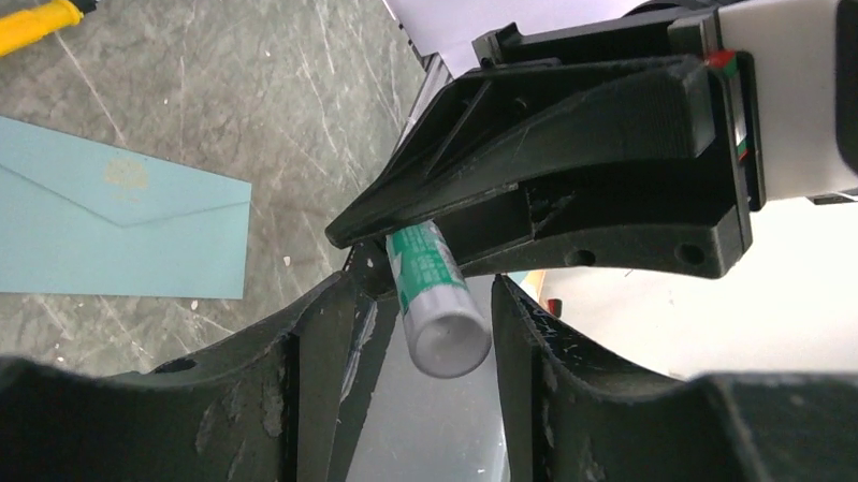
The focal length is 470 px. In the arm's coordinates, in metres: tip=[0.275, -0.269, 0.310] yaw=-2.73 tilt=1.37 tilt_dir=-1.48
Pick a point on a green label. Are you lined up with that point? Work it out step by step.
Green label: at (424, 267)
Where the gripper would land if lowered straight down: (49, 323)
Error right in the image ≈ -0.021 m, ignoring height (the point only appears right of the landing spot because of the viewpoint)
Error up in the image ≈ -0.002 m
Image right, in the arm's axes = (cos(yaw), sin(yaw)) = (cos(-2.73), sin(-2.73)) = (-0.916, -0.400)
Image up, in the arm's axes = (-sin(yaw), cos(yaw)) = (0.400, -0.916)
Move = error right * image right + error up * image up = -0.021 * (-0.916, -0.400) + (-0.002) * (0.400, -0.916) = (0.018, 0.010) m
Goal = tip + move = (0.275, -0.269) + (0.018, 0.010) = (0.293, -0.259) m
Length of the move = sqrt(0.018^2 + 0.010^2) = 0.021 m
Lined up (within 0.02 m)? 0.021 >= 0.02, so no
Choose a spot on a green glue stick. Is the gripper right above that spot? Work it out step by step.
Green glue stick: at (447, 329)
Where the gripper would land if lowered straight down: (49, 323)
Error right in the image ≈ -0.030 m, ignoring height (the point only appears right of the landing spot because of the viewpoint)
Error up in the image ≈ -0.019 m
Image right, in the arm's axes = (cos(yaw), sin(yaw)) = (cos(-2.73), sin(-2.73)) = (-0.916, -0.400)
Image up, in the arm's axes = (-sin(yaw), cos(yaw)) = (0.400, -0.916)
Move = error right * image right + error up * image up = -0.030 * (-0.916, -0.400) + (-0.019) * (0.400, -0.916) = (0.020, 0.029) m
Goal = tip + move = (0.275, -0.269) + (0.020, 0.029) = (0.295, -0.240) m
Length of the move = sqrt(0.020^2 + 0.029^2) = 0.035 m
Lined up (within 0.02 m)? 0.035 >= 0.02, so no
